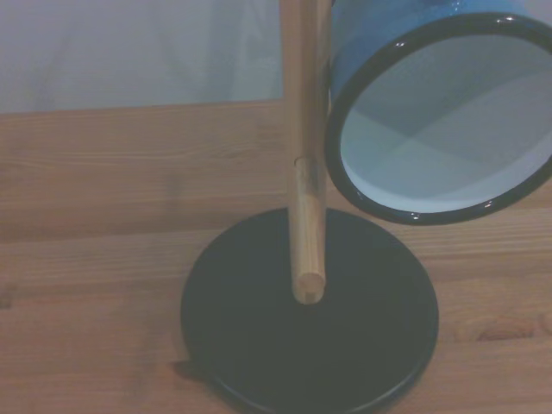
Please report the distance between the lens and the spot at pixel x=222, y=72. approximately 0.779 meters
Seen from the camera, which is farther off, the spot at pixel x=53, y=14 or the mug at x=440, y=130? the spot at pixel x=53, y=14
Find the distance between the spot at pixel x=319, y=90 and the camera. approximately 0.210 meters
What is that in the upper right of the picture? It's a blue enamel mug with a dark rim and a white inside.
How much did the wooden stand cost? I can't tell from the photo.
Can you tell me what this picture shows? A blue mug with a dark rim hangs beside a wooden stand with a round black base, on a wooden surface in front of a pale wall.
